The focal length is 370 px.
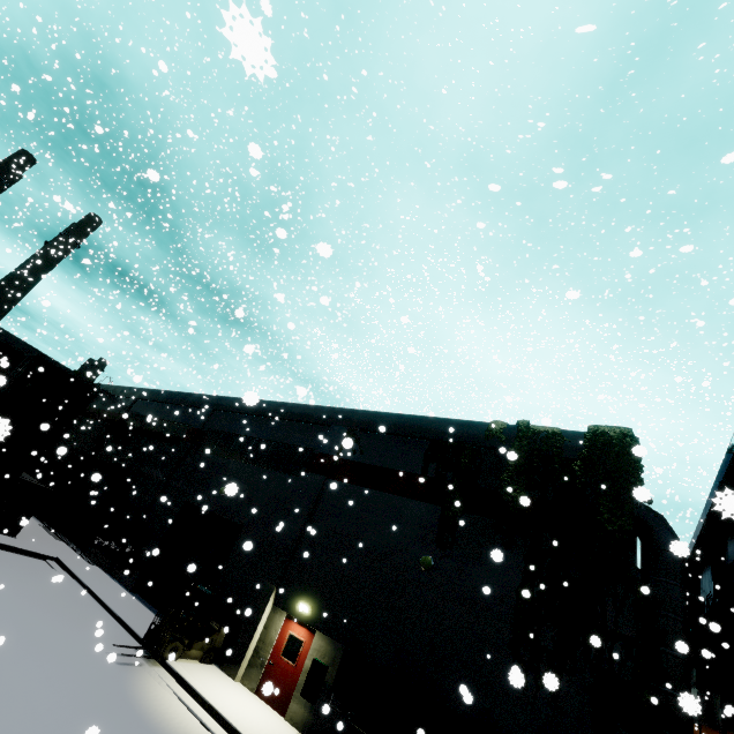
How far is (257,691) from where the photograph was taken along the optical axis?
1221cm

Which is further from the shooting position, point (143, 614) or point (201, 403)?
point (201, 403)

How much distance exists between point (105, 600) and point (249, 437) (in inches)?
351

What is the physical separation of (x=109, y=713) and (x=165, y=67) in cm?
1308

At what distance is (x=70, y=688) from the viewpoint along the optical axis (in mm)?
8692

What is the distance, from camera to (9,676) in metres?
8.14

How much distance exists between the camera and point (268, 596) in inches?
547

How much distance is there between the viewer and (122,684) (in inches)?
387

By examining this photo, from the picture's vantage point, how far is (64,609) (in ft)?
42.4

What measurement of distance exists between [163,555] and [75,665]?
9159mm

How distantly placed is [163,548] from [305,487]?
29.5ft

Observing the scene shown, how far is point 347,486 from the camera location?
610 inches

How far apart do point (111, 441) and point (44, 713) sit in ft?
79.2

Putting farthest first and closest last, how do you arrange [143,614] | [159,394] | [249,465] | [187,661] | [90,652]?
[159,394], [249,465], [143,614], [187,661], [90,652]

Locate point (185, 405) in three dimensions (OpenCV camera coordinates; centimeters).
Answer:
(-1278, 285, 2587)

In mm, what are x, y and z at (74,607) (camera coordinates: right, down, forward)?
(-10832, 8973, 13550)

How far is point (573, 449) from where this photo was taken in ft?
39.6

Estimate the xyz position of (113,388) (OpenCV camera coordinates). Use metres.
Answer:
(-23.11, 2.12, 33.55)

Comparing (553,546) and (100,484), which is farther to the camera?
(100,484)

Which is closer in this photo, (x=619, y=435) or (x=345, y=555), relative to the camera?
(x=619, y=435)

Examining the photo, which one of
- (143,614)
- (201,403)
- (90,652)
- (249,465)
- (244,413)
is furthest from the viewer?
(201,403)

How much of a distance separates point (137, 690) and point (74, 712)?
7.76 ft

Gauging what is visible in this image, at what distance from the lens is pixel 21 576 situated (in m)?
14.3
